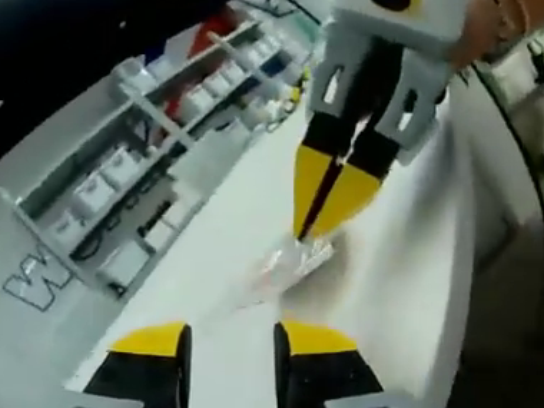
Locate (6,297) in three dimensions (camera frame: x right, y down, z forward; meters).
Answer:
(-2.308, 0.881, 1.835)

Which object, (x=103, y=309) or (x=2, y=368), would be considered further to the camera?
(x=2, y=368)

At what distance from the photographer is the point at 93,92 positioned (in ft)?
10.094

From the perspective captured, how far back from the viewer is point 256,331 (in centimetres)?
21.5

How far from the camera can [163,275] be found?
0.828 meters

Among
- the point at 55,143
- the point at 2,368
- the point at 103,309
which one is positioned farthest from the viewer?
the point at 55,143

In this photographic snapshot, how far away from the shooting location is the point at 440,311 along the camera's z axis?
10.6cm

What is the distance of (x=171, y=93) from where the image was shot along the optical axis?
3.332m

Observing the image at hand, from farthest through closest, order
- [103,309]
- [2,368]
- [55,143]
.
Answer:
[55,143] > [2,368] > [103,309]

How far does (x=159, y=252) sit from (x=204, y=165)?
121.9cm

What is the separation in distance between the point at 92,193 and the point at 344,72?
94.54 inches

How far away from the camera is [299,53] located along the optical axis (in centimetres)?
491.1

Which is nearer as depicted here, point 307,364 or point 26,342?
point 307,364

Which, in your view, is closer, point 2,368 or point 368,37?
point 368,37

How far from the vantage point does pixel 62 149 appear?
264.5 centimetres

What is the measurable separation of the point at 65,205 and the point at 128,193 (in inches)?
25.60

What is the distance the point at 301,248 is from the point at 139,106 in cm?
303.4

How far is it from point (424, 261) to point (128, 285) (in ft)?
8.487

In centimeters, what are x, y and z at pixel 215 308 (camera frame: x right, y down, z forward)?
(-5.9, 11.5, 31.5)

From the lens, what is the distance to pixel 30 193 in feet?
6.047

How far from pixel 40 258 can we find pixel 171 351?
3.000m

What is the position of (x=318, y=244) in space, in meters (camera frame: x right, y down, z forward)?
(0.028, 0.024, 0.177)

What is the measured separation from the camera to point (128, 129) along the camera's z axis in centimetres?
303.8
